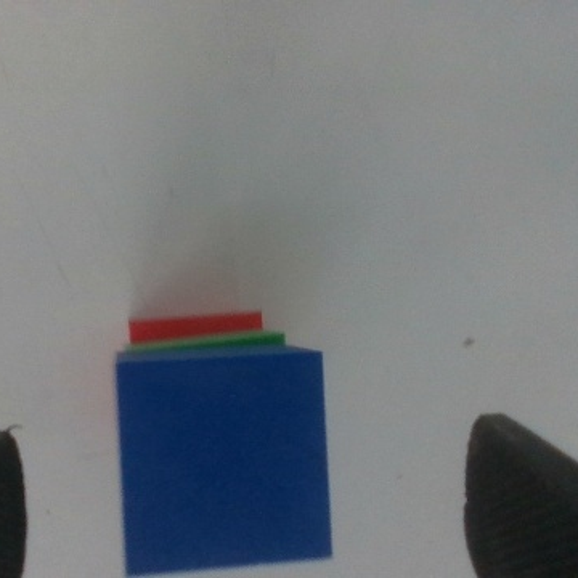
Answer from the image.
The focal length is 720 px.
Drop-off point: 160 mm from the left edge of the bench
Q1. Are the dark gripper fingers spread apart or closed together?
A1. Spread apart

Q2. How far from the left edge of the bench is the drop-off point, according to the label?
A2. 160 mm

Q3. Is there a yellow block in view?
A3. No, there is no yellow block in view.

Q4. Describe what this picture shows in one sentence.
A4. Blue, green and red blocks, apparently stacked with the blue one on top, are seen from above on a pale surface between two dark gripper fingers.

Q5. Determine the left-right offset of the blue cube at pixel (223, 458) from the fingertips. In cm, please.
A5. 0.5 centimetres to the left.

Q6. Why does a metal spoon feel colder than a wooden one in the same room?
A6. Metal conducts heat away from your hand faster than wood does.

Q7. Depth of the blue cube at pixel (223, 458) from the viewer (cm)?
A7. 18.1 centimetres.

